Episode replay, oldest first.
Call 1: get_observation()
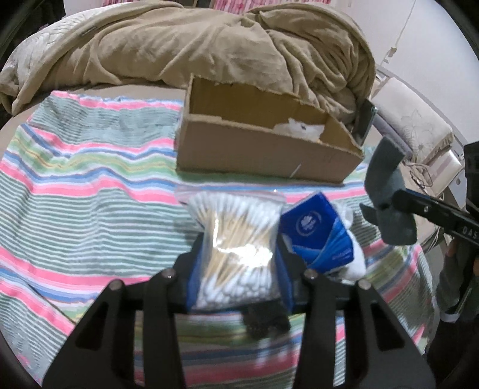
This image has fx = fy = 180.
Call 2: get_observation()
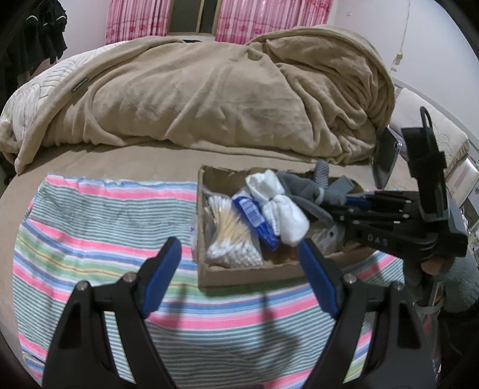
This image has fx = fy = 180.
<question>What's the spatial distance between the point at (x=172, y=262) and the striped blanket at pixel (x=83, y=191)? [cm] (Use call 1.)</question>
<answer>Straight line: 12.6 cm.</answer>
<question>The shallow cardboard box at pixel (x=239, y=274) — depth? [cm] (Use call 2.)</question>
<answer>14.1 cm.</answer>
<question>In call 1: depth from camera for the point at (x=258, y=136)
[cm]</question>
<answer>Approximately 16.8 cm.</answer>
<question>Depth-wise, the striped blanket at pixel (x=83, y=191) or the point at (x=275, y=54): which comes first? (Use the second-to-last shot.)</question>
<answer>Pretty sure it's the striped blanket at pixel (x=83, y=191).</answer>
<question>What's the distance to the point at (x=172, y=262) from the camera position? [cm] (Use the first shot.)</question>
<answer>Depth: 13.0 cm.</answer>
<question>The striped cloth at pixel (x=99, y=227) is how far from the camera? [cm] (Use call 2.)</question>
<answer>The camera is 19.7 cm from the striped cloth at pixel (x=99, y=227).</answer>
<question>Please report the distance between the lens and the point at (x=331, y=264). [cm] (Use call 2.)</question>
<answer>Its depth is about 8.5 cm.</answer>
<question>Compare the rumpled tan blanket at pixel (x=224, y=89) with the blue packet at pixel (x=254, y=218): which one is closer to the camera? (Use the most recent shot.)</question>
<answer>The blue packet is closest.</answer>
